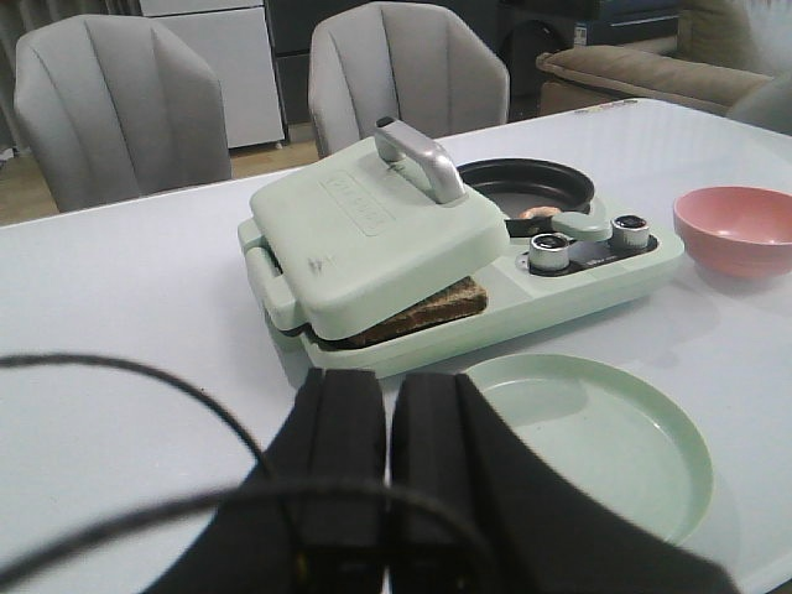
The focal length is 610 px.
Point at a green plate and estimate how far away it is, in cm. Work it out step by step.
Position in the image: (609, 432)
Edges: (496, 358), (709, 500)
Span in pixels = √((709 - 496)² + (500 - 358)²) = 256 px
Real span ≈ 16.9 cm
Depth = focal length · real span / span in pixels = 610 · 16.9 / 256 = 40.3 cm
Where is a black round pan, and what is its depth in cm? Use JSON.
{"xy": [521, 185], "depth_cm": 68.8}
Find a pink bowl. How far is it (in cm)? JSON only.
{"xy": [733, 215], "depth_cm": 61.5}
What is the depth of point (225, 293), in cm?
62.9
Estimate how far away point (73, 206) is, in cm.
151.1
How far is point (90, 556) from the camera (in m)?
0.374
